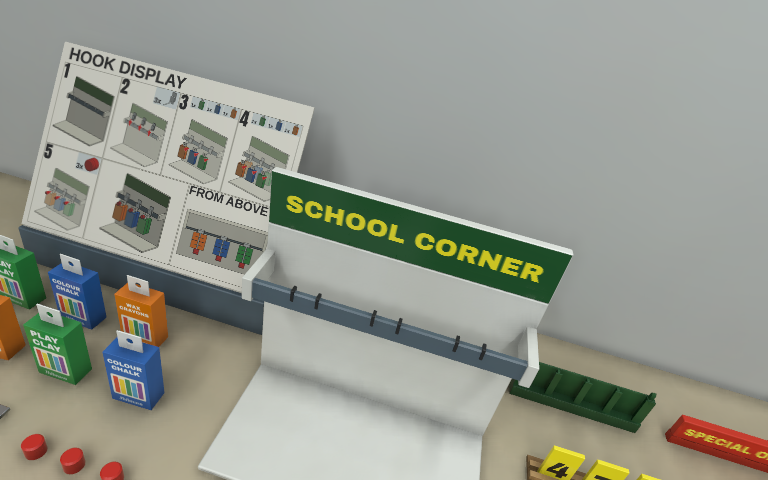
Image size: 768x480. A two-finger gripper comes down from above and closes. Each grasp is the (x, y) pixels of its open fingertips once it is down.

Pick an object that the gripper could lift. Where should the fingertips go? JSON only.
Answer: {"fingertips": [[52, 474], [95, 454]]}

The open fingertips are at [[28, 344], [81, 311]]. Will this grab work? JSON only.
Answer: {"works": true}

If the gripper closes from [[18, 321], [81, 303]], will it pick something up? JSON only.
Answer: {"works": false, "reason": "slips"}

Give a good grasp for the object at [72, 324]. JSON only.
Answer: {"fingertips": [[25, 339], [80, 315]]}

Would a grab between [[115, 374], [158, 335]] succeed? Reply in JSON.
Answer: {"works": true}

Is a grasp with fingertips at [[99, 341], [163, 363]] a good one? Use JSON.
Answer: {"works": true}

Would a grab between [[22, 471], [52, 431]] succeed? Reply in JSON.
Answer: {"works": true}

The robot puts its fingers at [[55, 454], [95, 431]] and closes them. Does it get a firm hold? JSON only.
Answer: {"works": false, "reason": "misses"}

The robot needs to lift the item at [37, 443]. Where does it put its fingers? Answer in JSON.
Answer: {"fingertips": [[13, 460], [57, 439]]}

